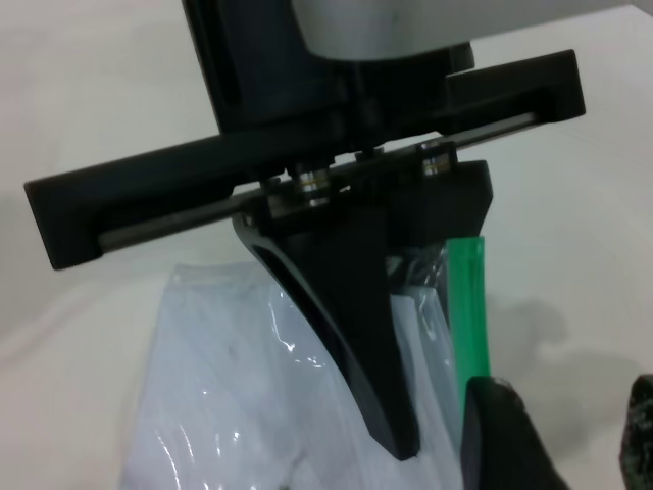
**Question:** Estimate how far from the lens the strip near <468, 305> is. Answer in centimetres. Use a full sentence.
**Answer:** The distance from the camera to the strip near <468, 305> is 12.4 centimetres.

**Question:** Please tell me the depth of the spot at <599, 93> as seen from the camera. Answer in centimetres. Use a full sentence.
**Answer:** The camera sees the spot at <599, 93> at a depth of 38.0 centimetres.

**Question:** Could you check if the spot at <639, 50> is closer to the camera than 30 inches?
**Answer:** yes

